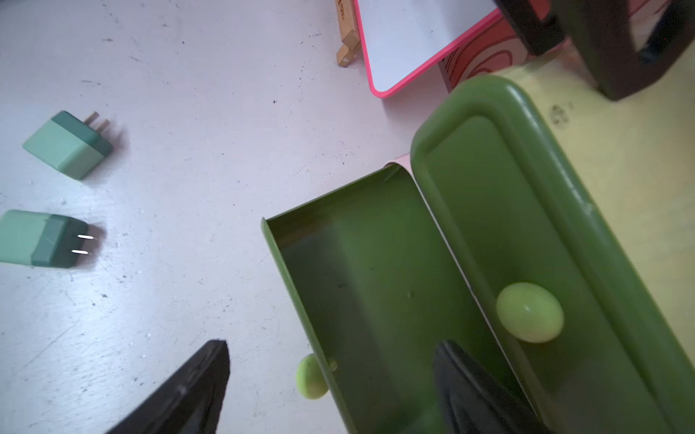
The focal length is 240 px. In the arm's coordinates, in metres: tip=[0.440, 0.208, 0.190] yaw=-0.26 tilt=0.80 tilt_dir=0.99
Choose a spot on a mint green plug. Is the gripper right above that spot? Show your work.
Mint green plug: at (66, 143)
Spot straight below the gripper: (286, 315)
Gap right in the image ≈ -0.209 m
Gap up in the image ≈ 0.140 m
Image right, in the arm's axes = (cos(yaw), sin(yaw)) = (cos(-0.26), sin(-0.26)) = (0.966, -0.257)
Image up, in the arm's axes = (-sin(yaw), cos(yaw)) = (0.257, 0.966)
Move = gap right × image right + gap up × image up = -0.209 × (0.966, -0.257) + 0.140 × (0.257, 0.966) = (-0.166, 0.189) m
Goal = tip + move = (0.440, 0.208) + (-0.166, 0.189) = (0.274, 0.397) m
Length of the move = √((-0.166)² + 0.189²) = 0.252 m
Lined up (within 0.02 m)? 0.252 ≥ 0.02, so no
